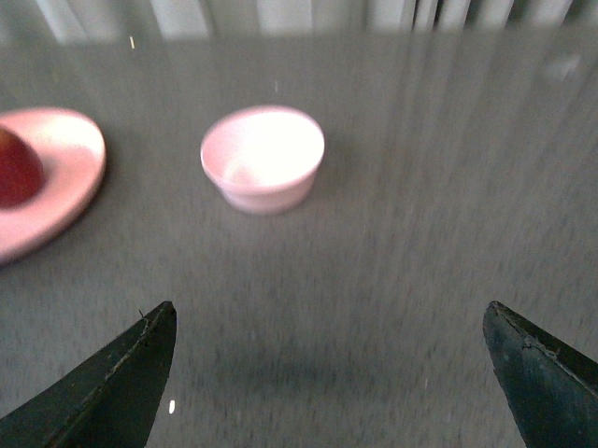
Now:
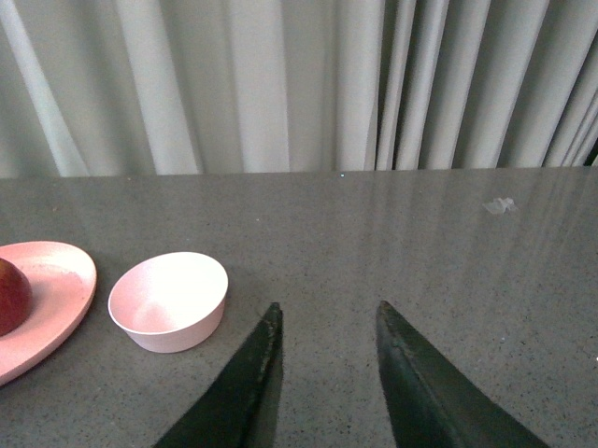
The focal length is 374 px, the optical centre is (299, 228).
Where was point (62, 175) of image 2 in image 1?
[59, 40]
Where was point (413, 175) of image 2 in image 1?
[457, 38]
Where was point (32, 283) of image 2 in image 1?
[40, 153]
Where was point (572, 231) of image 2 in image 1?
out of view
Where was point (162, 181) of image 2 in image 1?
[168, 48]
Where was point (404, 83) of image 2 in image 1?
out of view
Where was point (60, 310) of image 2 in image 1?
[72, 181]
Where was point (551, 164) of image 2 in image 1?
out of view
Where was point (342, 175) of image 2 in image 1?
[373, 37]
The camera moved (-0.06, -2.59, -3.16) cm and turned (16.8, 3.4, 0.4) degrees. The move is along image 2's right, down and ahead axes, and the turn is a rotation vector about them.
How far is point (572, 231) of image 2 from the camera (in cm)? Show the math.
Match in image 1: out of view, so can't triangulate
Estimated depth ≈ 54.6 cm
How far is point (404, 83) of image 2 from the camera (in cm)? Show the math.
Match in image 1: out of view, so can't triangulate
Estimated depth ≈ 62.7 cm
